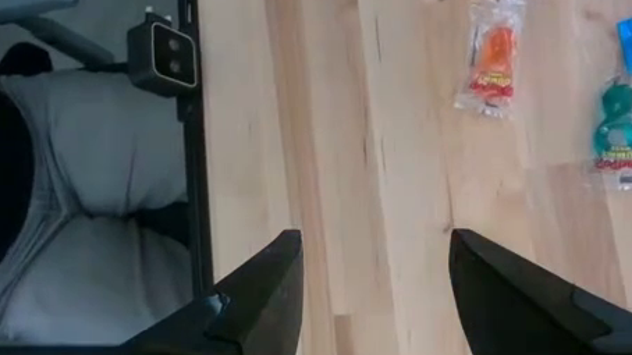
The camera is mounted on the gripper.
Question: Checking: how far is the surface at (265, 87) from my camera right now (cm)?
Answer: around 35.2 cm

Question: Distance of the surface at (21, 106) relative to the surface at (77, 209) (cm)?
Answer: around 17.8 cm

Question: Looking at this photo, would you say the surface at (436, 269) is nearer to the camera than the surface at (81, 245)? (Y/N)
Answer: Y

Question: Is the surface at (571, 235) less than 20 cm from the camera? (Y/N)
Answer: N

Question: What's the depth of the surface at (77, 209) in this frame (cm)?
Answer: around 70.9 cm

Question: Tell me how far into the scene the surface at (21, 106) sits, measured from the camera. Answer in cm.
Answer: around 71.3 cm

